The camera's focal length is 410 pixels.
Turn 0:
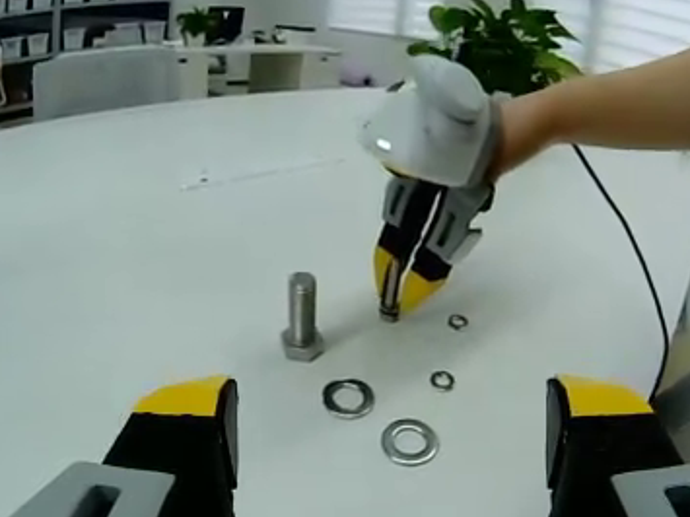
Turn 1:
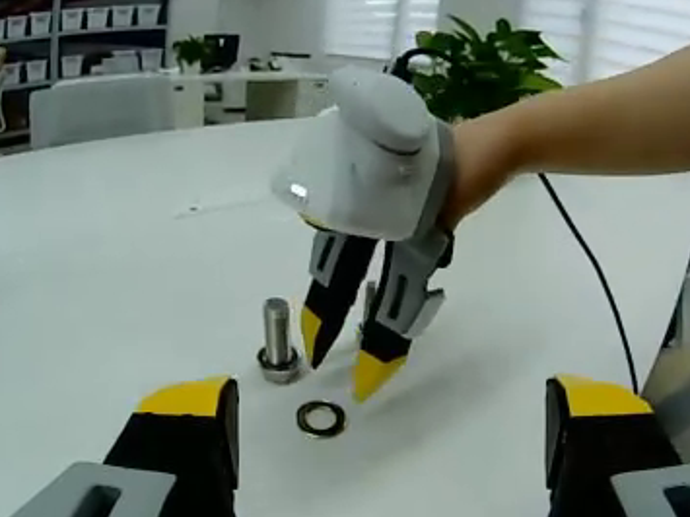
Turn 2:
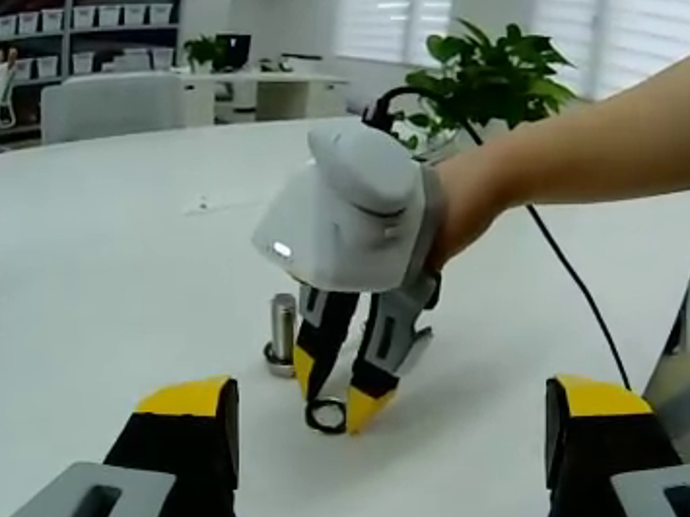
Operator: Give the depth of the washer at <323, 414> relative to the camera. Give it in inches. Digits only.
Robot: 11.4
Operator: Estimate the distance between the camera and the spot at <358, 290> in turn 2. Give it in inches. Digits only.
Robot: 7.4
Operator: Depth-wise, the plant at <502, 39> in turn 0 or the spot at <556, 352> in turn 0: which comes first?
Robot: spot at <556, 352> in turn 0
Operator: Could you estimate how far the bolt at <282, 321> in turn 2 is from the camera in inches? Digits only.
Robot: 11.8
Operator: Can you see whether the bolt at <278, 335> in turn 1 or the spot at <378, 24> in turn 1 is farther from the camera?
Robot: spot at <378, 24> in turn 1
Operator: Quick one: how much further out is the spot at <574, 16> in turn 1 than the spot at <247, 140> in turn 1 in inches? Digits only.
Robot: 33.7
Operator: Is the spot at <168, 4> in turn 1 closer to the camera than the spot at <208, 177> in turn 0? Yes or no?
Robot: no
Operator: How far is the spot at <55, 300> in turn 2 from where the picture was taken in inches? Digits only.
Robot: 13.9
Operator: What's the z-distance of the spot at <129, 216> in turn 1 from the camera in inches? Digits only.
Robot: 21.5
